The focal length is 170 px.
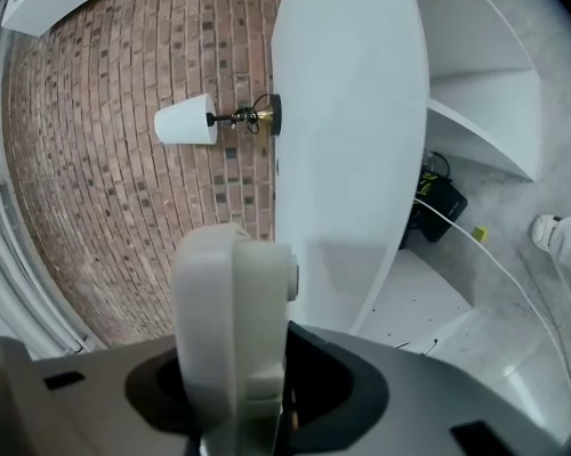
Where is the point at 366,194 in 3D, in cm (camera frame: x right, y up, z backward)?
(7.7, 3.2, -16.0)

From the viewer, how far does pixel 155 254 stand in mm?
701

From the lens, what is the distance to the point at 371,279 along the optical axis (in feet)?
0.497

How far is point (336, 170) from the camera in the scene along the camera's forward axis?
211 mm

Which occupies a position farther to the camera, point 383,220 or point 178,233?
point 178,233

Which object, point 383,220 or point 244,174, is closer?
point 383,220

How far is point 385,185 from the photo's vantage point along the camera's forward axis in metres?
0.134

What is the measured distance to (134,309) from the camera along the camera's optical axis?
809 mm

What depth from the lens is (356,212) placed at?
0.579ft

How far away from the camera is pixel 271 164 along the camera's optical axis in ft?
2.155

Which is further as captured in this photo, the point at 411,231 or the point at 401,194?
the point at 411,231

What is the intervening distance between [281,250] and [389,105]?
0.140m

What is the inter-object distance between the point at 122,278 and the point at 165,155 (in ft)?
2.520

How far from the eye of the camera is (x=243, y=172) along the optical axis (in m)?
0.648

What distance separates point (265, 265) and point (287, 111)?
46.1cm

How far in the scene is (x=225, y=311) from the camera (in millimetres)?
47

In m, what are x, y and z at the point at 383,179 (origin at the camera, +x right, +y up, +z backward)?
(0.081, 0.040, -0.135)

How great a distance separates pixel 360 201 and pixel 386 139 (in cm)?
6.3

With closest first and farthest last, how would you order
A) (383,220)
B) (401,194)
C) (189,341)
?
(189,341) → (401,194) → (383,220)

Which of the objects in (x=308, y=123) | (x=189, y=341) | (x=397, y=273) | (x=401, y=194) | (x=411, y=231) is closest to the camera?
(x=189, y=341)

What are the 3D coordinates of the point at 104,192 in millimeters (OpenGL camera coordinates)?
(-805, 188, -525)

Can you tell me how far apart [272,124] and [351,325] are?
53.3 centimetres

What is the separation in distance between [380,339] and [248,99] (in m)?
0.870
